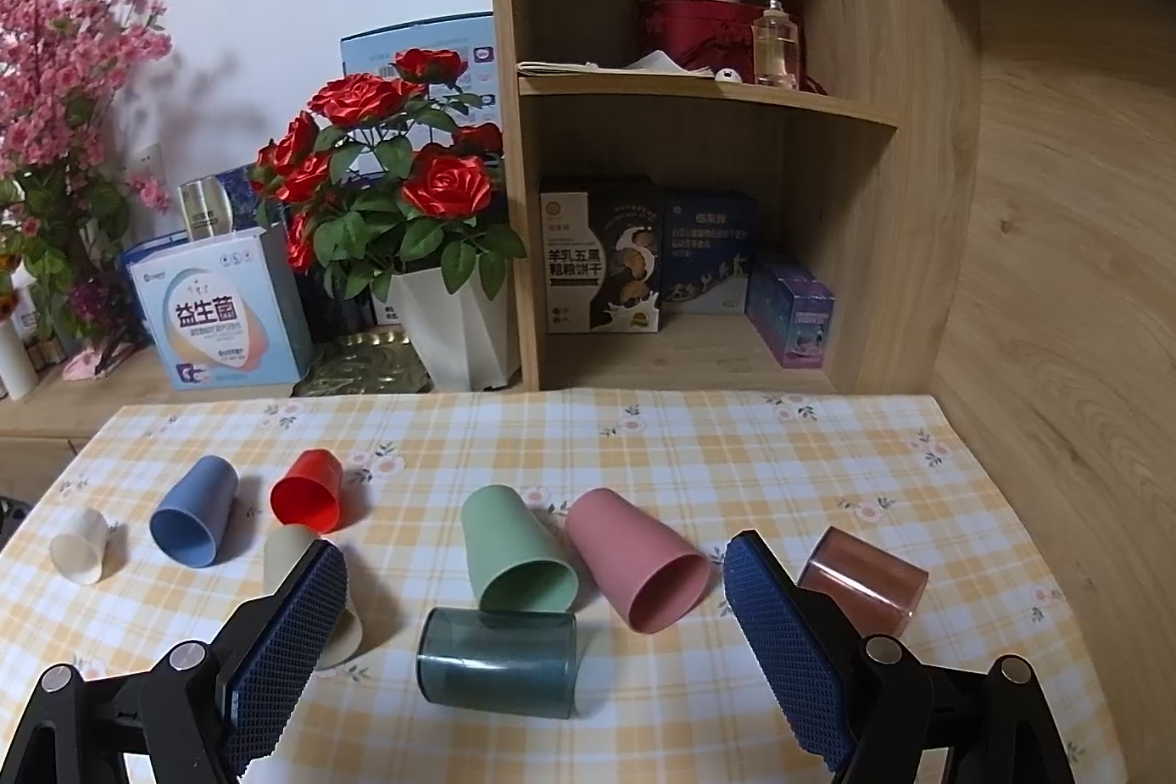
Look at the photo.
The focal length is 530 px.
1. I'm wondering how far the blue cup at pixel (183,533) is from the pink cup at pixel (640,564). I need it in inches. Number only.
16.5
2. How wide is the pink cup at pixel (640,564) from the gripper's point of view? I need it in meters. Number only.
0.061
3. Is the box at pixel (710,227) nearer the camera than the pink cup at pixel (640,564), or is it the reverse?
pink cup
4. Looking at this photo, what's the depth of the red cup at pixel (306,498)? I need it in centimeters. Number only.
46.0
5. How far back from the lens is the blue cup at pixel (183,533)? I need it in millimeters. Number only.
419
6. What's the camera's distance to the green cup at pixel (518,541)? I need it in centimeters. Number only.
34.3
